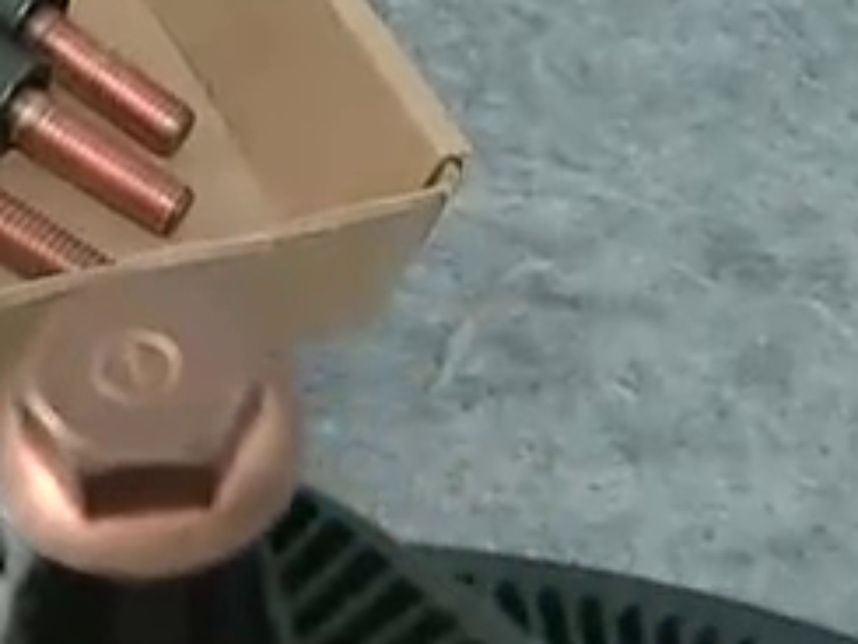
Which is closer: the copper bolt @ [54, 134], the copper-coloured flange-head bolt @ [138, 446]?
the copper-coloured flange-head bolt
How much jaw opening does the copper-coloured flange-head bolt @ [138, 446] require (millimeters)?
around 22mm
